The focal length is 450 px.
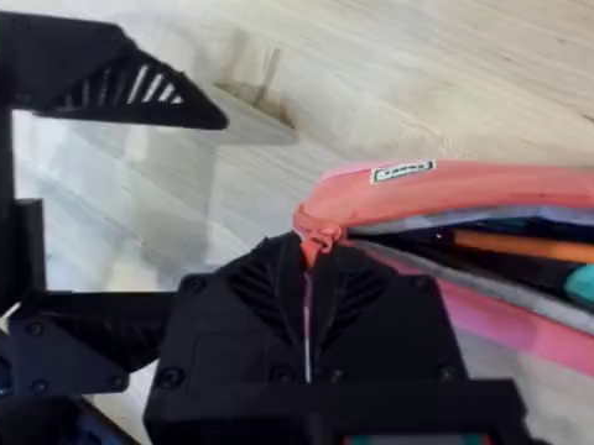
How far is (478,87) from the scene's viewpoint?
0.288m

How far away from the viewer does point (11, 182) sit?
21.1 centimetres

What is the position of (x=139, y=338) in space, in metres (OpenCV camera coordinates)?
(-0.080, 0.059, 0.233)

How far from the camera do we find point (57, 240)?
39.7 centimetres

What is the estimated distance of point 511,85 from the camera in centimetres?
28.2

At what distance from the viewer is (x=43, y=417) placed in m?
0.366

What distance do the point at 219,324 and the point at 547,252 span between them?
19.1cm

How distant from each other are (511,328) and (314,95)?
19.7 cm

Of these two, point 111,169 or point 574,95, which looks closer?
point 574,95

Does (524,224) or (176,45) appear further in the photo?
(176,45)

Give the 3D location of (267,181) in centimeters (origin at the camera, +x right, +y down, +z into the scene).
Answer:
(-2.1, -3.1, 33.5)

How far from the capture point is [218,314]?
139 mm

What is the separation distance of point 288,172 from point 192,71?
0.369 feet

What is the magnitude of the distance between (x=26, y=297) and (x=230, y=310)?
5.91 inches

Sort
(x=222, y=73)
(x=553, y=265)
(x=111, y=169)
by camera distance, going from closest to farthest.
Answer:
(x=553, y=265)
(x=222, y=73)
(x=111, y=169)

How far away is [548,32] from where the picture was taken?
0.274 metres

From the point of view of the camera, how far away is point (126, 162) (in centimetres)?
37.3
